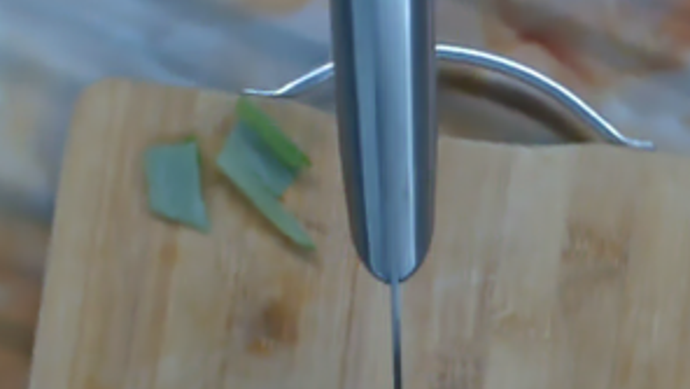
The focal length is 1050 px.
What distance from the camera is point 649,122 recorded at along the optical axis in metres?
0.346

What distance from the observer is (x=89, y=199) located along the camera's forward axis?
1.089 ft

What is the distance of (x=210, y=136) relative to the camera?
33.1cm

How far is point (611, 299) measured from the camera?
32.6 centimetres

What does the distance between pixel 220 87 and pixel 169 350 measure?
8.7 centimetres

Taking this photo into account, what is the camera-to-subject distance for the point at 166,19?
0.351 meters

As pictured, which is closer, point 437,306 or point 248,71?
point 437,306

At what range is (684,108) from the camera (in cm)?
34.6

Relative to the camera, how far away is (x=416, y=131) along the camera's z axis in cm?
16.5

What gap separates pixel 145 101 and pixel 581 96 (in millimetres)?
141

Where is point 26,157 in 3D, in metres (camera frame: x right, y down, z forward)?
(-0.103, -0.012, 0.350)

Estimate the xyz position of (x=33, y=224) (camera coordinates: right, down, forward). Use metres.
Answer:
(-0.101, 0.010, 0.349)

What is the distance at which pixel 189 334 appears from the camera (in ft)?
1.080

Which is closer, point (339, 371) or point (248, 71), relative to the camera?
point (339, 371)

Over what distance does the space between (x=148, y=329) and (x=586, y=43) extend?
0.170 m

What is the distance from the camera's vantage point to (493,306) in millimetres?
327

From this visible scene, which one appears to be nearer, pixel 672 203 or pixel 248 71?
pixel 672 203

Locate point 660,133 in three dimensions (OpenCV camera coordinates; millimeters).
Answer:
(105, -20, 346)

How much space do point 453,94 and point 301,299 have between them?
0.278ft

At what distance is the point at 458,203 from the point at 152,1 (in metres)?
0.121

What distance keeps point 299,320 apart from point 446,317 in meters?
0.046
